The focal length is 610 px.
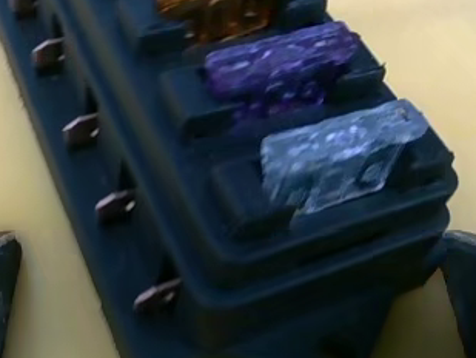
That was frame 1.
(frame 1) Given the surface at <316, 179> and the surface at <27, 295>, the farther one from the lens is the surface at <27, 295>.
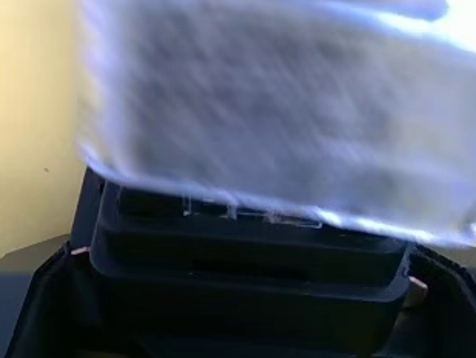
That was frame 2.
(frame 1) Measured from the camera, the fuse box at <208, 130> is 8.1 centimetres away.
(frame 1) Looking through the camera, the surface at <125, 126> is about 8.7 centimetres away.
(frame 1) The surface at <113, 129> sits 8.9 centimetres from the camera.
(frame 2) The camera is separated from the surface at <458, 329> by 7.5 centimetres.
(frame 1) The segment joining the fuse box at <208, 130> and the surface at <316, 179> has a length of 1.6 centimetres.
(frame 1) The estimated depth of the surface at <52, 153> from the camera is 9.5 centimetres.
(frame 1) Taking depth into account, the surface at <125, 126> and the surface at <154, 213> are 1.5 centimetres apart.
